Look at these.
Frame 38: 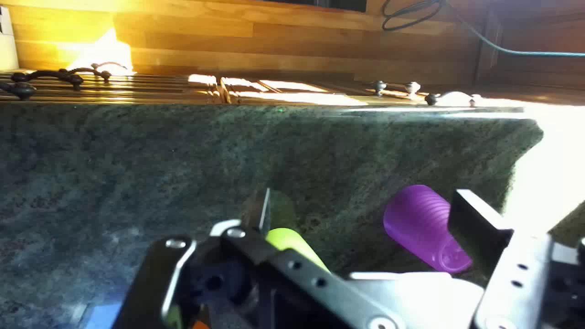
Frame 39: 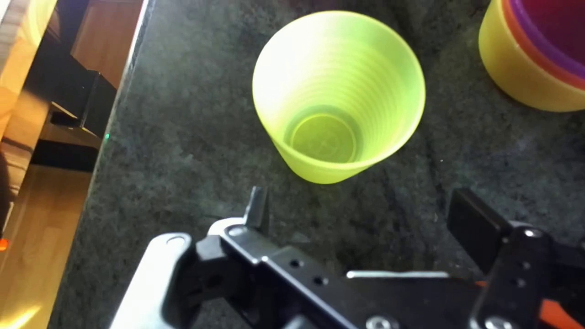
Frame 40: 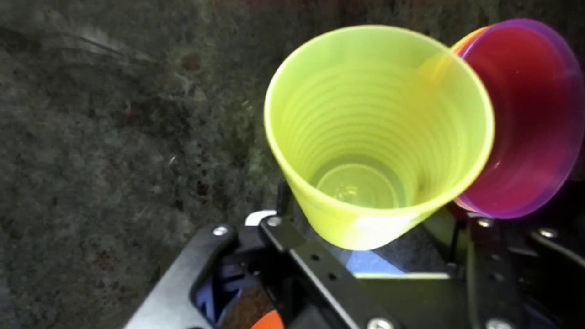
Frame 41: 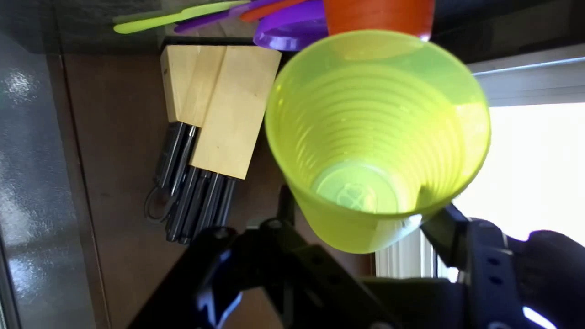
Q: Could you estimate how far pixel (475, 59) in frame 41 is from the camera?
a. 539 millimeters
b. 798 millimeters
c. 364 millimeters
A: a
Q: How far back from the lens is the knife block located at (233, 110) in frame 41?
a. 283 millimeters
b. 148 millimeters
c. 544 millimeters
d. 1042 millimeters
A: c
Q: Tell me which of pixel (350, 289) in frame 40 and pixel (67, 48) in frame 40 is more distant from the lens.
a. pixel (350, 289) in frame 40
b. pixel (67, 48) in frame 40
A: b
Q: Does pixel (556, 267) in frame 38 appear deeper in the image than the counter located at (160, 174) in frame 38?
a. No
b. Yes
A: a
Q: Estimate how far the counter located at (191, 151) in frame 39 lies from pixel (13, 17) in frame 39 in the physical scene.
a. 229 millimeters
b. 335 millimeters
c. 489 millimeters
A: b
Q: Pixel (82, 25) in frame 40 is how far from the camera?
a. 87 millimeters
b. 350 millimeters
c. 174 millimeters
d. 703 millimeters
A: c
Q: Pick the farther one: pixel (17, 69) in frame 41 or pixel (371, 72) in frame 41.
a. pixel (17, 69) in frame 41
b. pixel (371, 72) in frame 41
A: a
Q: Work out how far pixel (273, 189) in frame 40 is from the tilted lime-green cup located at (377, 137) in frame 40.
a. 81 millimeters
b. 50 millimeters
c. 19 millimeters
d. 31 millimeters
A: a
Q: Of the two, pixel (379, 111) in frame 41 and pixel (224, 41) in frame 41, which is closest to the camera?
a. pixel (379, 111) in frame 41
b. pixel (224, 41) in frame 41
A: a
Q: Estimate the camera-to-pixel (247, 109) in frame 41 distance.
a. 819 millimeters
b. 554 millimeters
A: b
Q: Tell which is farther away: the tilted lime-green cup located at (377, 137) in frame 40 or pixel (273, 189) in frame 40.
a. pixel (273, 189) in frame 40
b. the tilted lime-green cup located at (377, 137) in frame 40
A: a
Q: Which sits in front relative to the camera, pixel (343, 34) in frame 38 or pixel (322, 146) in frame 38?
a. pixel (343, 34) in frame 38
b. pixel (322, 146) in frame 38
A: b
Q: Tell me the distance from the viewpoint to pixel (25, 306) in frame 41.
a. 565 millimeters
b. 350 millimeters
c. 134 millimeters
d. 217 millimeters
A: a
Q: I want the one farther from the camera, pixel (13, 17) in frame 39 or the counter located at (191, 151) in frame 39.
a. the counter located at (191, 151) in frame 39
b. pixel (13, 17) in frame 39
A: b
